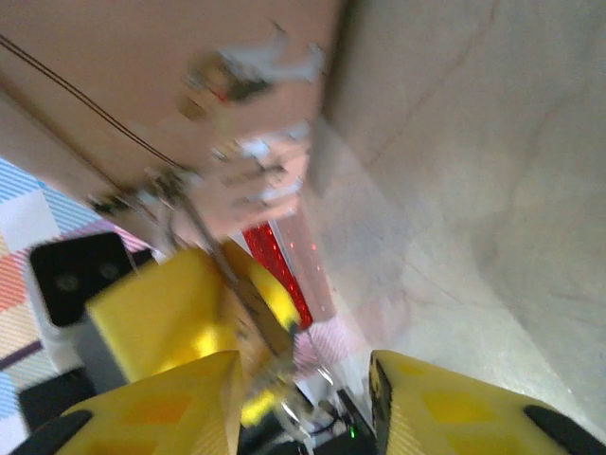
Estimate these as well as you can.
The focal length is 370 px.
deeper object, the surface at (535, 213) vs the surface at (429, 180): surface at (429, 180)
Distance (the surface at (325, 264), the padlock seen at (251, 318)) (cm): 16.1
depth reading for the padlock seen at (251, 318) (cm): 11.6
